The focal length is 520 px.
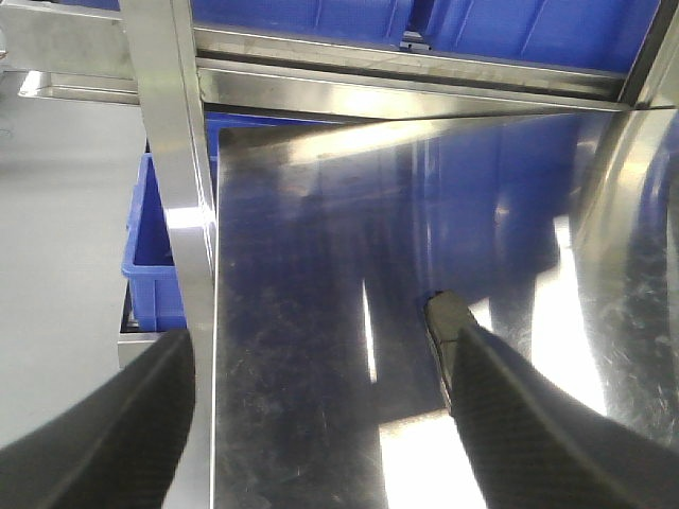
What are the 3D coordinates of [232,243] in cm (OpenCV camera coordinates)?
(-8.1, 1.1, 46.1)

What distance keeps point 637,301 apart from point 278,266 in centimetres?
29.1

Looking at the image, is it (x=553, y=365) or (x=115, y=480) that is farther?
(x=553, y=365)

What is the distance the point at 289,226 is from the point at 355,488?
241mm

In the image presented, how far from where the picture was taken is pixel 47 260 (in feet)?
4.482

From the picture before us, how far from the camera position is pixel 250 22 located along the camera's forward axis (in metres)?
0.667

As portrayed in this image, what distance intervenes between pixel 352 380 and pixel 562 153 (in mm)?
397

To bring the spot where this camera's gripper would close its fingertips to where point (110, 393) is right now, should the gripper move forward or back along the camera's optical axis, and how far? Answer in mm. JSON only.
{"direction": "back", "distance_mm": 34}

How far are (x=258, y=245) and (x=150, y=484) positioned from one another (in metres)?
0.372

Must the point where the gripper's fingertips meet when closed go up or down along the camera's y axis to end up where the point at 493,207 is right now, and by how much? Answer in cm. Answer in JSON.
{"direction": "up", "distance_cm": 5.3}

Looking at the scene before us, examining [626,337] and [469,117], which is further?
[469,117]

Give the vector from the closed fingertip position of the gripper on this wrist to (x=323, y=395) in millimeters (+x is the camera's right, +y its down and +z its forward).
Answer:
(-1, 79, 226)

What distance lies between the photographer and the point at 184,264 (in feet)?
2.351

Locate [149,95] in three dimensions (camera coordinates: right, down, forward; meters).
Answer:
(-0.185, -0.142, 0.553)

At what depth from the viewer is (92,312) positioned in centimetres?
123.3

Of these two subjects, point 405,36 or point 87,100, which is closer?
point 87,100

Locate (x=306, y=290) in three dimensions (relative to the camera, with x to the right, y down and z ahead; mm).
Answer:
(-15, 48, 420)

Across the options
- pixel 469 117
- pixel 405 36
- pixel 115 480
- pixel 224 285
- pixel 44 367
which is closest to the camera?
pixel 115 480

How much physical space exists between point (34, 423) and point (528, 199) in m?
1.013

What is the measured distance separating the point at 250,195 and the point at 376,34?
32.9 centimetres

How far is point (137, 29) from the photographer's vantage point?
50.9 cm

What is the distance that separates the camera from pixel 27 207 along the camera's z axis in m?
1.517

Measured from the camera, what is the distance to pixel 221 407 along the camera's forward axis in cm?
33.8

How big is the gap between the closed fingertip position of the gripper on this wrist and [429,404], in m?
0.248

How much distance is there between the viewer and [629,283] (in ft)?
1.431

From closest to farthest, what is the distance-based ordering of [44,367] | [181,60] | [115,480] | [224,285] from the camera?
[115,480] → [224,285] → [181,60] → [44,367]

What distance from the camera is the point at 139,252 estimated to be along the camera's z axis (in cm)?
90.8
